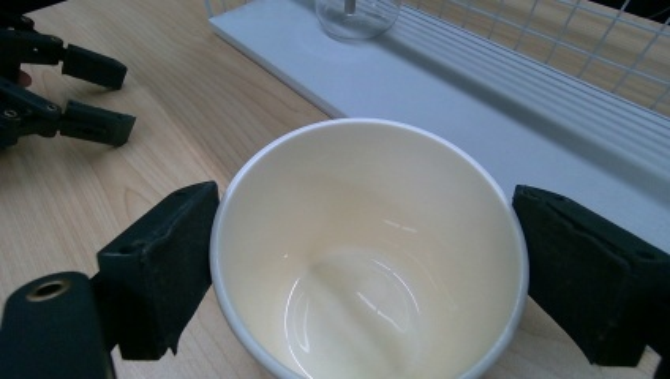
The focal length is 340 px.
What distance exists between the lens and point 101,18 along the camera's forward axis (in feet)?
1.198

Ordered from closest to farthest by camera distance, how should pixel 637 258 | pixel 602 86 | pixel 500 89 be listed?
1. pixel 637 258
2. pixel 500 89
3. pixel 602 86

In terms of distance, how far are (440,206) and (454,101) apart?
0.152 meters

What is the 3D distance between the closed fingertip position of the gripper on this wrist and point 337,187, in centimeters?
1.7

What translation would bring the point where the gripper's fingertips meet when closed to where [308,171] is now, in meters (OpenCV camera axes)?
(-0.017, -0.013, 0.003)

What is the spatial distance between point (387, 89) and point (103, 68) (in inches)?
8.90

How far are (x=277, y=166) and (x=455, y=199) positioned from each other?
2.17 inches

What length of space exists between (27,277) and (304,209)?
0.579ft

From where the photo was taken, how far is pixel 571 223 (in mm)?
75

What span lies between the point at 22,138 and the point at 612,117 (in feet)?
1.376

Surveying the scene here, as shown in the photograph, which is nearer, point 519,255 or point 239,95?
point 519,255

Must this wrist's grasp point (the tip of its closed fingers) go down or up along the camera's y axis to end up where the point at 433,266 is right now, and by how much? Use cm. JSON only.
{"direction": "down", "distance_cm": 2.1}

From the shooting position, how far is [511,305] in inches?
3.11

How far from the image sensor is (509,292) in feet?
0.269

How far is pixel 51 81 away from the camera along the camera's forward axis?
11.81 inches

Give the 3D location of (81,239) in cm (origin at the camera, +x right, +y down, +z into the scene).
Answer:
(-15.0, 3.0, 20.2)

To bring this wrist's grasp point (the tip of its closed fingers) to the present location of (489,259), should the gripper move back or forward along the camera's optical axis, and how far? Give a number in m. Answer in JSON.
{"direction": "back", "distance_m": 0.019}

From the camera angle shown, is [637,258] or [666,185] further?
[666,185]

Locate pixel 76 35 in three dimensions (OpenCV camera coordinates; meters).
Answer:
(-0.262, -0.156, 0.346)

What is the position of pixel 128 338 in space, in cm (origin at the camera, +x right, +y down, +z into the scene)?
(-3.9, 2.9, 6.5)

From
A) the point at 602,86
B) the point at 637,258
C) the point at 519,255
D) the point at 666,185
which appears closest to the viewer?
the point at 637,258

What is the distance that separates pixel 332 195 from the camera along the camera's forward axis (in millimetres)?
128

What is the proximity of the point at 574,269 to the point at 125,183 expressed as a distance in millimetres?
246

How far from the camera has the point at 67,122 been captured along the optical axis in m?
0.214

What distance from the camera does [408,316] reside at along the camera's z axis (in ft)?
0.420

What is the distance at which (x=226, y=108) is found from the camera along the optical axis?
270 mm

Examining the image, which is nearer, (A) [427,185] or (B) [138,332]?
(B) [138,332]
